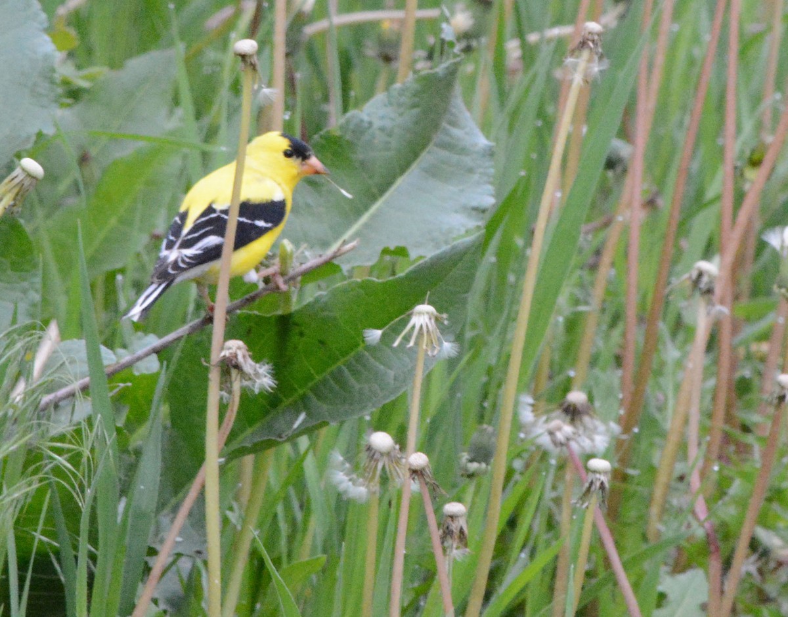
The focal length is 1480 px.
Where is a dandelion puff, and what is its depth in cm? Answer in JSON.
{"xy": [592, 55], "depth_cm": 59.0}
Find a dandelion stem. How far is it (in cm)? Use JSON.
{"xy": [679, 423], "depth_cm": 81.9}
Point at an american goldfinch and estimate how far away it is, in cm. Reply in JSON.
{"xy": [213, 209], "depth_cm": 80.0}
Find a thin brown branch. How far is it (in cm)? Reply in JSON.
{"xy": [192, 328], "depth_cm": 65.9}
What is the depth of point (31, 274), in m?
0.743
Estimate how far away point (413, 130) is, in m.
0.776
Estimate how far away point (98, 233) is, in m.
0.942
